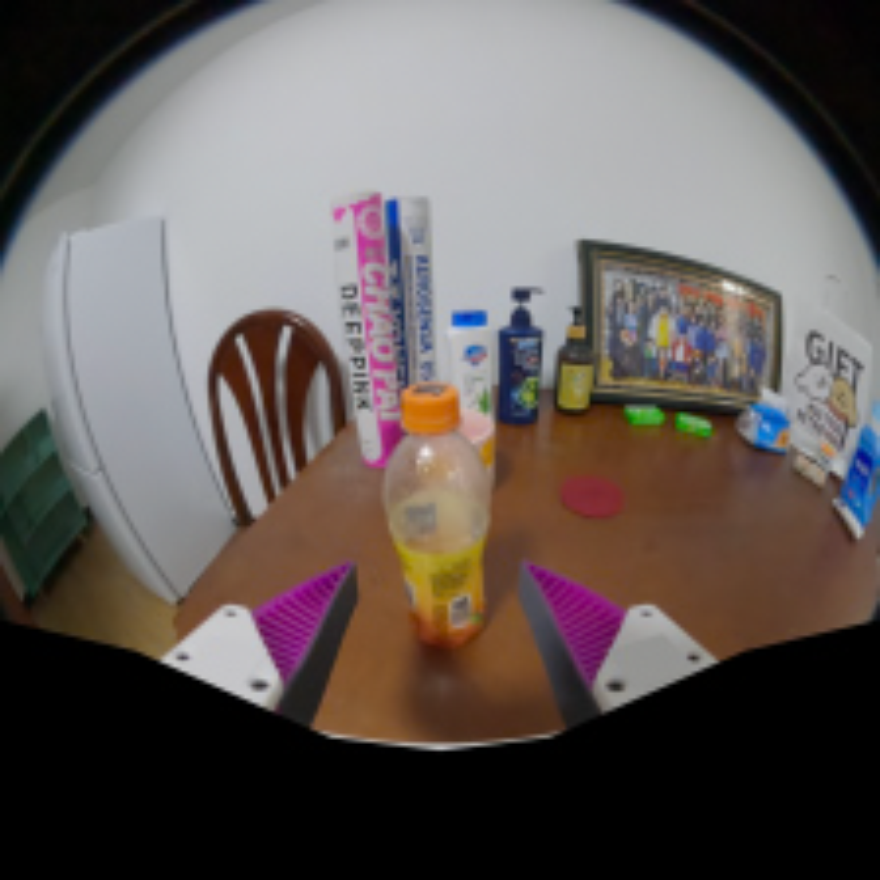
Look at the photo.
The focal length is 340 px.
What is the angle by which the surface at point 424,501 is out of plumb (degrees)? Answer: 16 degrees.
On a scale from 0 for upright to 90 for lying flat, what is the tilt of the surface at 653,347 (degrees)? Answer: 11 degrees.
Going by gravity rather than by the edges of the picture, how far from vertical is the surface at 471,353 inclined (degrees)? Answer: 1 degree.
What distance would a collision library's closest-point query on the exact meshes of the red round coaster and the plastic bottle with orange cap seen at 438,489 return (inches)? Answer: 8.1 in.
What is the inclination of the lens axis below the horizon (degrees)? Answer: 28 degrees.
